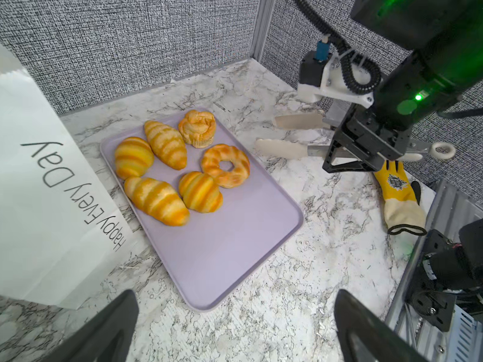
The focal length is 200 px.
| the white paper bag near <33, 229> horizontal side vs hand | Left. |
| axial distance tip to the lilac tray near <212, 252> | 20.1 centimeters. |
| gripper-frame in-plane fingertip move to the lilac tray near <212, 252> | Left: 3.4 centimeters, then down: 16.3 centimeters. |
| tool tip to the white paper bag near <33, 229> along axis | 7.2 centimeters. |
